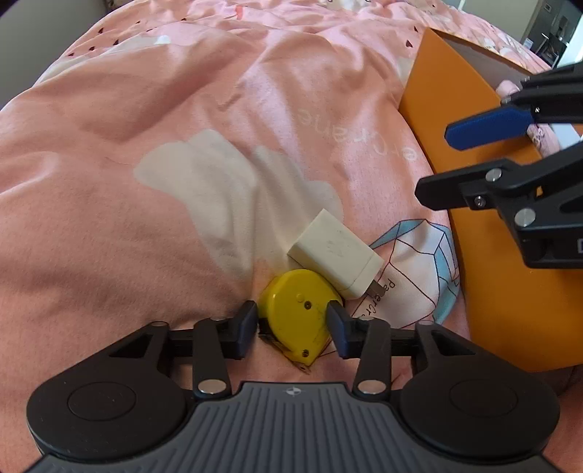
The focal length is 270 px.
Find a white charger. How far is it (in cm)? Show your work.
Location: (337, 253)
Edge pixels: (328, 281), (361, 240)
Size in the image = sqrt((361 - 328)**2 + (281 - 240)**2) = 53 px
Physical size ~ 3.5 cm
Depth = focal length * physical size / size in the image = 270 * 3.5 / 53 = 17.8 cm
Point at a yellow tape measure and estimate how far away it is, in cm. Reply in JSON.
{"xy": [297, 315], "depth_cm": 14.3}
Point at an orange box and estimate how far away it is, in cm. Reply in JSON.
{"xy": [492, 249], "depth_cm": 15.4}
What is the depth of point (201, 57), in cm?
19.7
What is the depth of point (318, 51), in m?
0.234
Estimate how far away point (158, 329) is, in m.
0.085
